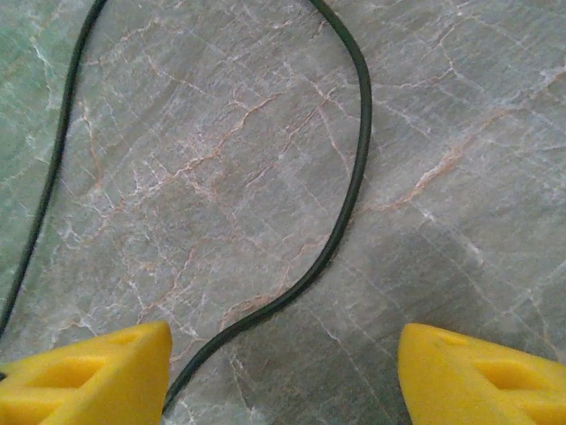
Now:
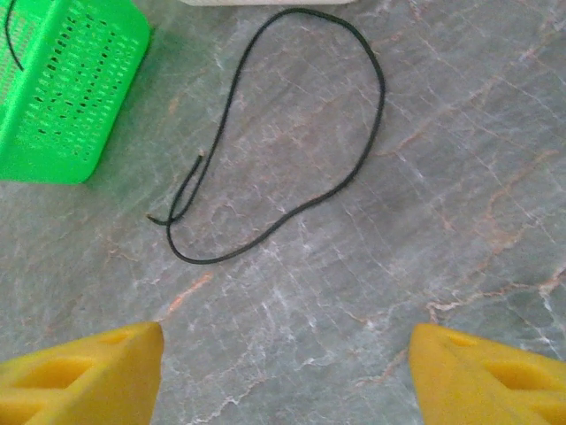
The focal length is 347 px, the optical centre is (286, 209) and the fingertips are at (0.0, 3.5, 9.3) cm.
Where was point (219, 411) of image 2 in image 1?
out of view
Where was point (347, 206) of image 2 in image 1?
[326, 321]
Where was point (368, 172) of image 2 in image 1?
[360, 246]
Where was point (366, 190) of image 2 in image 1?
[363, 286]
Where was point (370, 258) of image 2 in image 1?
out of view
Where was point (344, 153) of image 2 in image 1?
[302, 210]
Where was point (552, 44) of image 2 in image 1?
out of view
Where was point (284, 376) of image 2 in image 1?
out of view
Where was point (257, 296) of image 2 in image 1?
out of view
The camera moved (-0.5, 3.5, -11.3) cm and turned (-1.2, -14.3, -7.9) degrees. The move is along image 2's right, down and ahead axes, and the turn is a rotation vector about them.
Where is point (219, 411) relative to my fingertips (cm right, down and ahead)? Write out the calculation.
Same point in image 1: out of view, so can't triangulate
Depth by eye ≈ 22.8 cm
Right of the camera = (x - centre x) · depth / focal length = (219 - 286) · 22.8 / 347 = -4.4 cm
Down from the camera = (y - centre y) · depth / focal length = (411 - 209) · 22.8 / 347 = 13.3 cm
From the fingertips = (right, down, depth) - fingertips = (-4.4, 13.3, 22.8) - (0.0, 3.5, 9.3) = (-4.4, 9.8, 13.5) cm
Is that point where the fingertips would close? no
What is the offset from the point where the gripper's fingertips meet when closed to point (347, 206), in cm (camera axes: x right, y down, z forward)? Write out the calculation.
Same point in image 1: (326, 321)
Lens distortion: small
Without the rotation = (326, 321) rotated by (1.2, 14.3, 7.9) degrees = (401, 330)
Disparity in y = 330 - 206 = 124 px
Pixels from centre = 330 - 209 = 121 px
Depth = (focal length · move down - pixels from centre · move ahead) / disparity = (347 · 3.5 - 121 · (-11.3)) / 124 = (1214.5 - (-1367.3)) / 124 = 2581.8 / 124 = 20.8 cm
Right of the camera = (x - centre x) · depth / focal length = (347 - 286) · 20.8 / 347 = 3.7 cm
Down from the camera = (y - centre y) · depth / focal length = (206 - 209) · 20.8 / 347 = -0.2 cm
From the fingertips = (right, down, depth) - fingertips = (3.7, -0.2, 20.8) - (0.0, 3.5, 9.3) = (3.7, -3.7, 11.5) cm
Is that point where the fingertips would close? no
